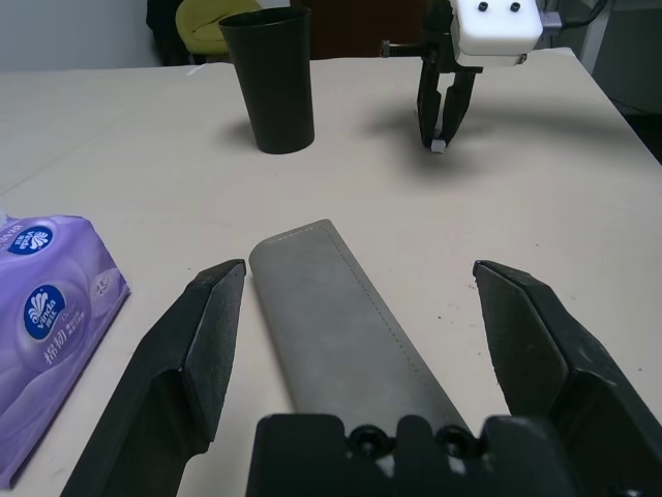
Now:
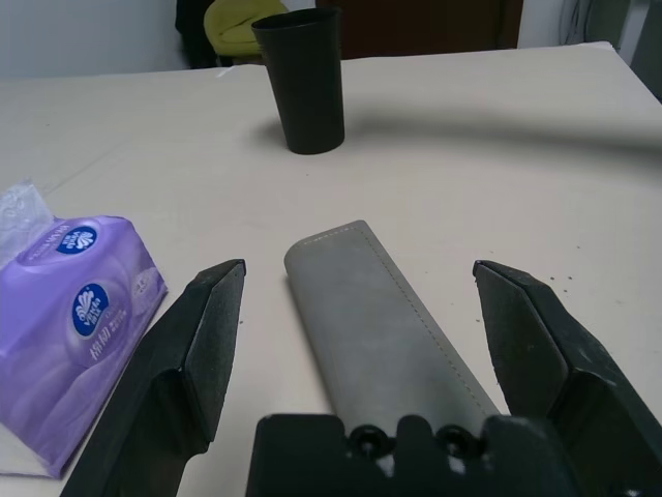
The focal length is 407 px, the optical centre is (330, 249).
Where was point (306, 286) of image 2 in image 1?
[270, 285]
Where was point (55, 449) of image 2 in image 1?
[4, 457]
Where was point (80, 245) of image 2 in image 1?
[33, 246]
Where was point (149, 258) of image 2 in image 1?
[110, 259]
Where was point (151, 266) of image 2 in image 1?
[112, 267]
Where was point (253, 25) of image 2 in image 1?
[220, 22]
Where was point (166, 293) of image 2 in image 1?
[128, 294]
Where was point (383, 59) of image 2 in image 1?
[354, 60]
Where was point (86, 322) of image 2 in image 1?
[39, 325]
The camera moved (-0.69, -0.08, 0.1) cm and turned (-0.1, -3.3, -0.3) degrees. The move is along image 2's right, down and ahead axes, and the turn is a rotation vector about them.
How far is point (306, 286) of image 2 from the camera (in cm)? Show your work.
Same point in image 1: (270, 285)
Lens distortion: small
With the camera's turn undone = (270, 285) rotated by (0.1, 3.3, 0.3) degrees = (294, 284)
Parallax in x = 294 - 306 = -12 px
Pixels from centre = 294 - 330 = -36 px
Depth = (focal length · move right - pixels from centre · move ahead) / parallax = (407 · (-0.69) - (-36) · 0.1) / (-12) = (-280.83 - (-3.6)) / (-12) = -277.23 / (-12) = 23.1 cm
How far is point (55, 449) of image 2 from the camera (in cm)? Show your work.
Same point in image 1: (4, 457)
Lens distortion: small
With the camera's turn undone = (4, 457) rotated by (0.1, 3.3, 0.3) degrees = (40, 446)
Parallax in x = 40 - 55 = -15 px
Pixels from centre = 40 - 330 = -290 px
Depth = (focal length · move right - pixels from centre · move ahead) / parallax = (407 · (-0.69) - (-290) · 0.1) / (-15) = (-280.83 - (-29)) / (-15) = -251.83 / (-15) = 16.8 cm
